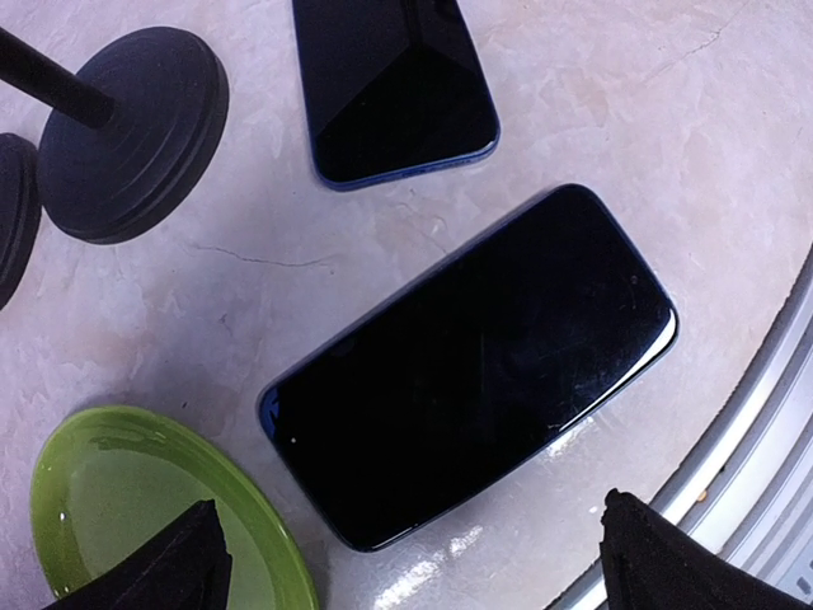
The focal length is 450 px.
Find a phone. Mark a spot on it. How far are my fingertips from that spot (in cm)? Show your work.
Where the fingertips would meet: at (413, 527), depth: about 9.4 cm
Phone: at (464, 375), depth: about 14.9 cm
Forward = object depth - fingertip depth = 14.9 - 9.4 = 5.5 cm
Right of the fingertips: about 1.8 cm
Down from the fingertips: about -2.7 cm
Straight-line distance = sqrt(forward^2 + right^2 + down^2) = sqrt(5.5^2 + 1.8^2 + (-2.7)^2) = 6.4 cm
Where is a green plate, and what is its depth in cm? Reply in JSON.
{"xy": [120, 470], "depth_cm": 15.6}
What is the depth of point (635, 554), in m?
0.076
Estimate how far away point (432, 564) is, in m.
0.149
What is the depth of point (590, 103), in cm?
16.2
